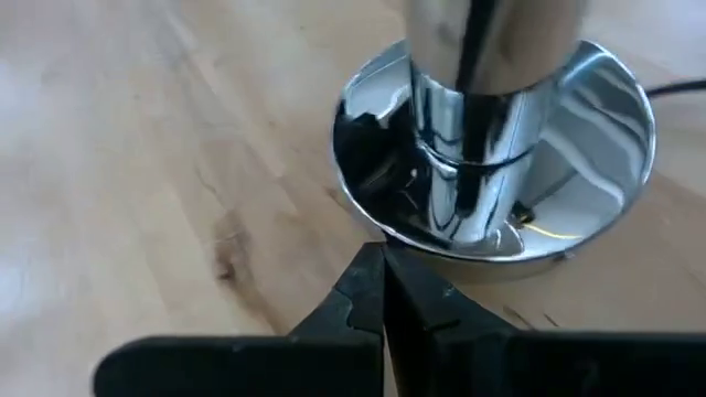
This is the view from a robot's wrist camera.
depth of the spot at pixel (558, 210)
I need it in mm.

100 millimetres.

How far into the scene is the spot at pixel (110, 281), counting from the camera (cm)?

13.3 centimetres.

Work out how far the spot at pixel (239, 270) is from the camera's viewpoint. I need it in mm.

125 millimetres.

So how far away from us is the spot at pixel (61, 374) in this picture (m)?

0.120 metres.

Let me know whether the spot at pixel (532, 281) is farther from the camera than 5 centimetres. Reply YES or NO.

YES.

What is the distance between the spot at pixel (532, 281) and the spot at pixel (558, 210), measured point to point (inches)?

0.9 inches.

